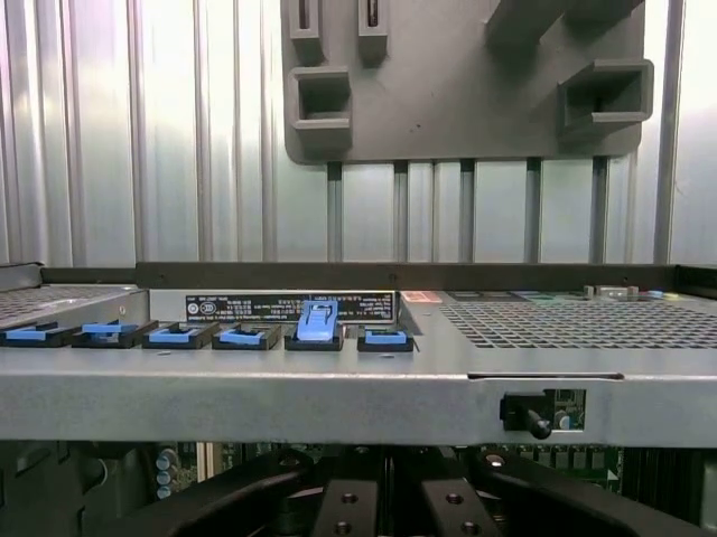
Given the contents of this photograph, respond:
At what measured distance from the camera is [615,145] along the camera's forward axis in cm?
25.7

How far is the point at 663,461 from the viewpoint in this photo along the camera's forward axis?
9.96 inches

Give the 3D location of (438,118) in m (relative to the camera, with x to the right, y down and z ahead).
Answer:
(0.047, -0.091, 0.256)

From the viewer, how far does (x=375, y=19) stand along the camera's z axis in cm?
22.8

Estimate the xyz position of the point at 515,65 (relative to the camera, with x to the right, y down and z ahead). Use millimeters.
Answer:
(91, -120, 252)

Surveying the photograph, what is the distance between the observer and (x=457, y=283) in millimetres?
252

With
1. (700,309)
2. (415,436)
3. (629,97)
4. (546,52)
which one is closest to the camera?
(415,436)

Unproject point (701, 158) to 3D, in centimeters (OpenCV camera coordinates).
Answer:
(20.6, -6.9, 26.1)

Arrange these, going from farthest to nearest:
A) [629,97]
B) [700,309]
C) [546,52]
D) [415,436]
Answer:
[546,52], [629,97], [700,309], [415,436]

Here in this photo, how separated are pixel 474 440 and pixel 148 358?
0.273ft

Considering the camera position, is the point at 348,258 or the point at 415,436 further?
the point at 348,258

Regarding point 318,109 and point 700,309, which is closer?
point 700,309

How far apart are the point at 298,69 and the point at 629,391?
0.641 feet

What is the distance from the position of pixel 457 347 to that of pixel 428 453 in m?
0.033

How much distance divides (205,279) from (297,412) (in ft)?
0.565

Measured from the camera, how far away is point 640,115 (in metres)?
0.217

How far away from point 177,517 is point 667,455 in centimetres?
28.1

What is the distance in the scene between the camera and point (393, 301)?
0.252 m

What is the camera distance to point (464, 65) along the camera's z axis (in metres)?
0.252

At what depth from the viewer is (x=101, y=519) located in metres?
0.218

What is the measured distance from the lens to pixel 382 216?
0.265 m

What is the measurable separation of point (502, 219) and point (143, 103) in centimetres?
22.5
